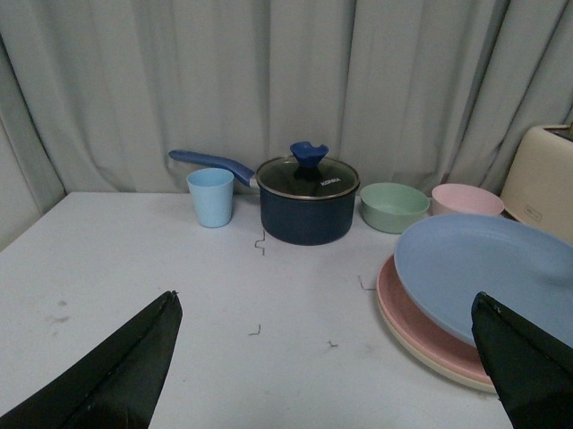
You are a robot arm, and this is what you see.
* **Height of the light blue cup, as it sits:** 8.6 centimeters.
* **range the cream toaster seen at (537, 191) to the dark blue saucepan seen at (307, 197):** 39.1 centimeters.
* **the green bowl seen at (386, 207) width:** 11.3 centimeters.
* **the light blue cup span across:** 6.4 centimeters.
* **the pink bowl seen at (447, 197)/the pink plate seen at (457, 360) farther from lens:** The pink bowl.
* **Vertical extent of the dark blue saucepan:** 13.6 centimeters.
